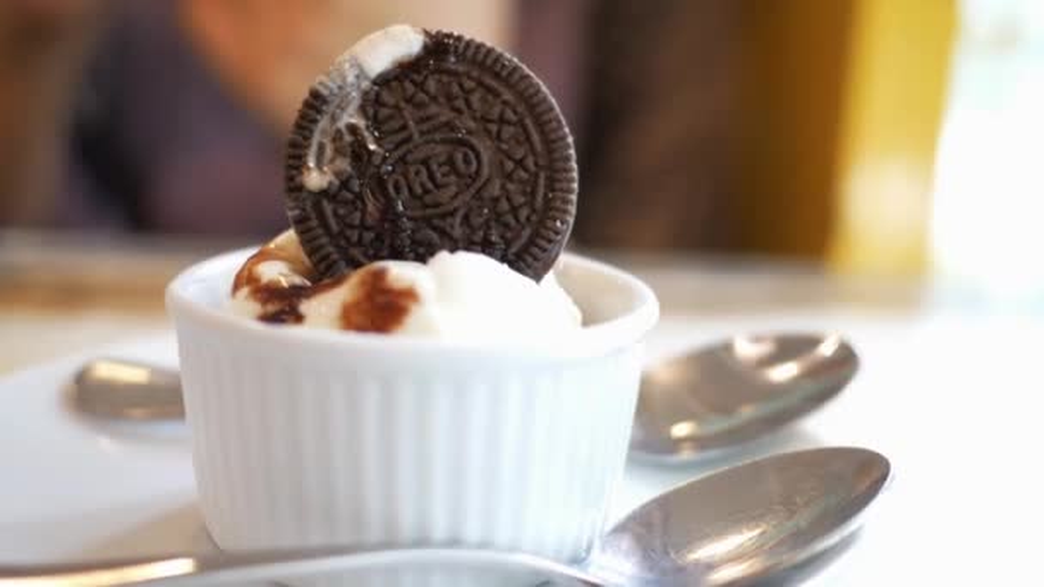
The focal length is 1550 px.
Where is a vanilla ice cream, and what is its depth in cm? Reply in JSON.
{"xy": [404, 296], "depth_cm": 22.7}
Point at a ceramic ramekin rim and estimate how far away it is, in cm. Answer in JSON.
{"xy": [411, 345], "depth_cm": 21.7}
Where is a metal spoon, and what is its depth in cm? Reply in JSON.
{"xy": [665, 402], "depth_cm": 31.3}
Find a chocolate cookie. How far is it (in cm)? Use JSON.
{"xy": [430, 158], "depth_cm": 24.7}
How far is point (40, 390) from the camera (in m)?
0.30
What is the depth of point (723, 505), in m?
0.26
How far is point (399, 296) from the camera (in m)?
0.23
